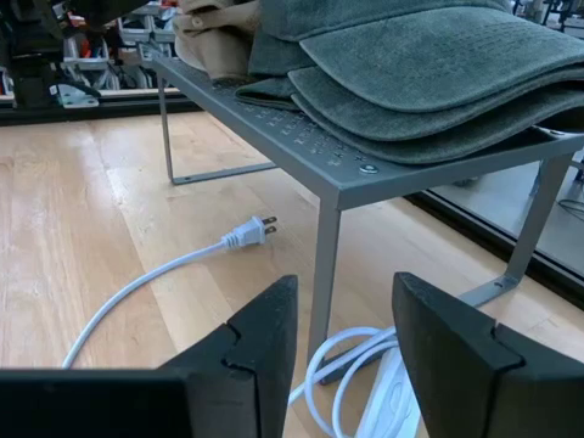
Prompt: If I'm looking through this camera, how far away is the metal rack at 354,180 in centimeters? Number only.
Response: 18.2

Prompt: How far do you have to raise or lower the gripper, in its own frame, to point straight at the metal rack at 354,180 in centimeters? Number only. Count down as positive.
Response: -1.0

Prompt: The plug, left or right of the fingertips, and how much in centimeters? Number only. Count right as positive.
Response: -6.3

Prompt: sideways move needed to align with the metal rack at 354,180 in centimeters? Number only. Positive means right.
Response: +1.2

